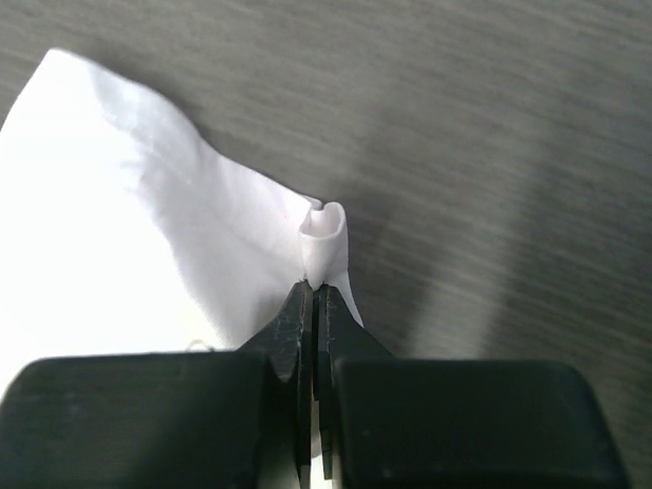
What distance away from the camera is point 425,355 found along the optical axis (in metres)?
0.157

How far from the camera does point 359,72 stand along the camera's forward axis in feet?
0.498

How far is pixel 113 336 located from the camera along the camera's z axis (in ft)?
0.559

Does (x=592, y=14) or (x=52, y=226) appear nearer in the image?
(x=592, y=14)

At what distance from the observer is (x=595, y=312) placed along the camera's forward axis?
0.150 m

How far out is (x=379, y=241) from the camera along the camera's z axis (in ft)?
0.510

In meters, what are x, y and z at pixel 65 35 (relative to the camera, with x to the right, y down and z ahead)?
(-0.102, -0.082, 0.160)

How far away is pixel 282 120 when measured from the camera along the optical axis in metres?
0.155

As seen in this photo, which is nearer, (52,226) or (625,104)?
(625,104)

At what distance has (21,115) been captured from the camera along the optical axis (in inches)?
6.20

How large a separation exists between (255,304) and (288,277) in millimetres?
16

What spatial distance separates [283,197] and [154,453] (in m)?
0.131

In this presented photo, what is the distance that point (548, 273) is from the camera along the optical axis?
15.1 cm

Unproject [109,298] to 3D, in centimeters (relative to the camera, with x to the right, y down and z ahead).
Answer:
(-8.9, 2.2, 16.8)

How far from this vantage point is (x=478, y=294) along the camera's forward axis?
6.05 inches

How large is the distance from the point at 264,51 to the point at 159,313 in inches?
4.32

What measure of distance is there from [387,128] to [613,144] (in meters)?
0.081

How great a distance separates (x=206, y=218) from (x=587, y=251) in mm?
142

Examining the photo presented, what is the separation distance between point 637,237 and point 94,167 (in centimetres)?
20.3

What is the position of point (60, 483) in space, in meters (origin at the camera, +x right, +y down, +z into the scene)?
(-0.019, 0.017, 0.029)
